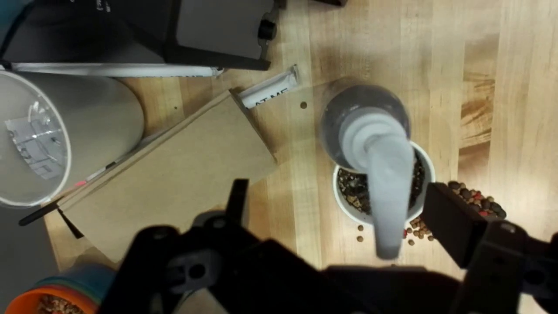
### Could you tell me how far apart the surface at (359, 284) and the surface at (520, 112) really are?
Looks like 285 mm.

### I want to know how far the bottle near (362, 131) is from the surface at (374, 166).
Estimated: 24 mm.

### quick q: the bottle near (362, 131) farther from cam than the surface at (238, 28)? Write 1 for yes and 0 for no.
0

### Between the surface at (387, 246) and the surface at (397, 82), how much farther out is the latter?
Roughly 190 mm.

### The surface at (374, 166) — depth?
104 mm or so.

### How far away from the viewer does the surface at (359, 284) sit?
Approximately 87 mm.

